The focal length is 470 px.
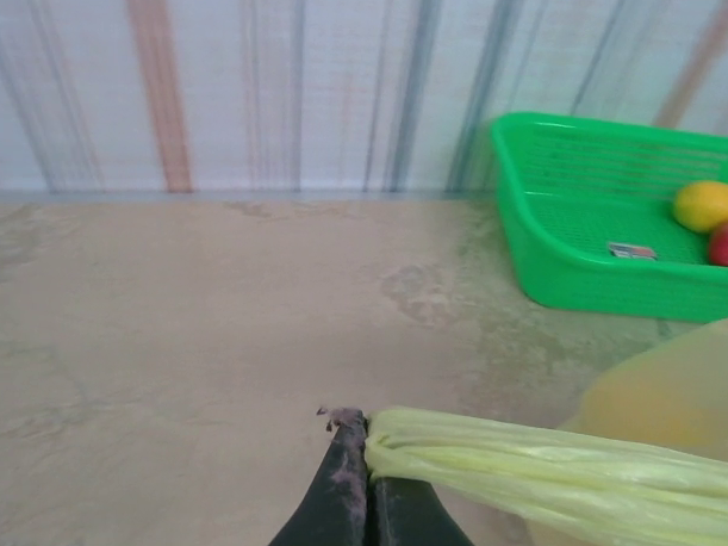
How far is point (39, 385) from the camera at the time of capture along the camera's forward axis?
34.3 centimetres

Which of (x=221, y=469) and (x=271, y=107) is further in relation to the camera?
(x=271, y=107)

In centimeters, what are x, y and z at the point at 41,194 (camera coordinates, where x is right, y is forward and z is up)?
(-36.9, 52.3, 8.9)

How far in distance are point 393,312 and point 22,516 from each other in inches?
12.03

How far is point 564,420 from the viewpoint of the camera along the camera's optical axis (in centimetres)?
37.4

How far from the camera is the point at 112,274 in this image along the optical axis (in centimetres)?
43.0

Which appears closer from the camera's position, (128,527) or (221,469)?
(128,527)

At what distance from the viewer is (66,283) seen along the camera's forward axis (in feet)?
1.367

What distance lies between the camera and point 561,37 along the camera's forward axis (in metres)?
0.504

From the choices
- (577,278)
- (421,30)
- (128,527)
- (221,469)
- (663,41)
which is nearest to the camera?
(128,527)

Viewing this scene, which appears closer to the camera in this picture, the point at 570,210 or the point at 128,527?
the point at 128,527

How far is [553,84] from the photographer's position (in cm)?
54.1

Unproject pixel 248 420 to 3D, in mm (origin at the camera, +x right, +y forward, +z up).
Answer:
(-86, 344, -109)

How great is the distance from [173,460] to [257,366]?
0.093 meters

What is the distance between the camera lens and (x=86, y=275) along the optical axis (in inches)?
16.75

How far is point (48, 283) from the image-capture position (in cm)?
41.4

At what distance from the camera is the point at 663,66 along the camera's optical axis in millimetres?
548

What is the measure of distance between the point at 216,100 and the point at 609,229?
1.577 feet

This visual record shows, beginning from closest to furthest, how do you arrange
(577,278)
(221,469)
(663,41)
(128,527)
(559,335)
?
(128,527) → (221,469) → (577,278) → (559,335) → (663,41)

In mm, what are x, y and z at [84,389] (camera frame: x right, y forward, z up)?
(-211, 346, -88)

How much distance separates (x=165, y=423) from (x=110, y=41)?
35.7cm

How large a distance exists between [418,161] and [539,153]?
147 mm

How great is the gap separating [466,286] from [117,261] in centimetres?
34.3
